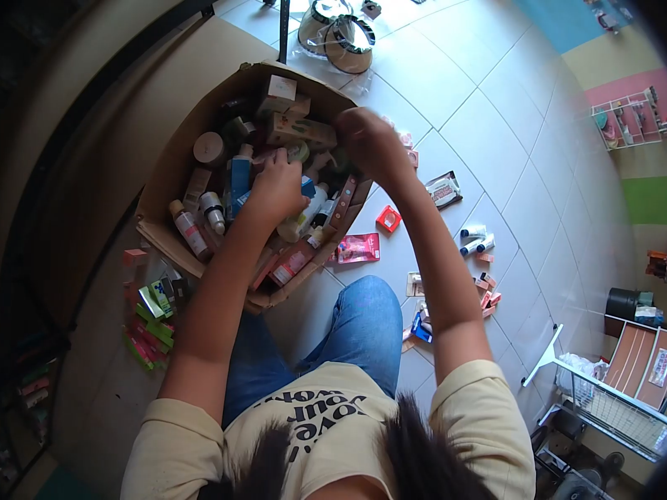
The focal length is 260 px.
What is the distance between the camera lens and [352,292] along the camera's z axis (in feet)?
2.06

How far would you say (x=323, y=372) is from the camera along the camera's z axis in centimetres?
42.0

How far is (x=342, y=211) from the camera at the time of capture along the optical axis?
17.02 inches

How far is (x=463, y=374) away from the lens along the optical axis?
24.1 centimetres

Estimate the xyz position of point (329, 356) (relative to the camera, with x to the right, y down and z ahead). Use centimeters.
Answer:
(-0.7, 22.2, 50.3)

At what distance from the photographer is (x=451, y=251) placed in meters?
0.32

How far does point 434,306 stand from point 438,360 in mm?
77

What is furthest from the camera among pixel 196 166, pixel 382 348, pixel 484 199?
pixel 484 199

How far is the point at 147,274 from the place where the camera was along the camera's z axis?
593 millimetres

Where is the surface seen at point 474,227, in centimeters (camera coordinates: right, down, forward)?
(49.3, -8.2, 80.0)

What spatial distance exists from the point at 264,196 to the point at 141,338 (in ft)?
2.15

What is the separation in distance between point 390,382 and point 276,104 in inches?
23.10

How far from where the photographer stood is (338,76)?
0.70m

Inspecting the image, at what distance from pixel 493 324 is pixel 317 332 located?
700mm

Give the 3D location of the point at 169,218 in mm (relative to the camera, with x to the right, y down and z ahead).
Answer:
(-313, -64, 418)

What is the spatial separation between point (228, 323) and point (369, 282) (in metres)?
0.41

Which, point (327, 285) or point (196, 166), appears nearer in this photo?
point (196, 166)

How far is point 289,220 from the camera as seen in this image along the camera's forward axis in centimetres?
41.2

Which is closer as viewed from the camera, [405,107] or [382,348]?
[382,348]

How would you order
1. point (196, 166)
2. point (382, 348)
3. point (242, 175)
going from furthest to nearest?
point (382, 348), point (196, 166), point (242, 175)

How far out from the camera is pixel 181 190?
1.404ft

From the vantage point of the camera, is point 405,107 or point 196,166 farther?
point 405,107

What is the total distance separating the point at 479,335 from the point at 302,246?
12.43 inches
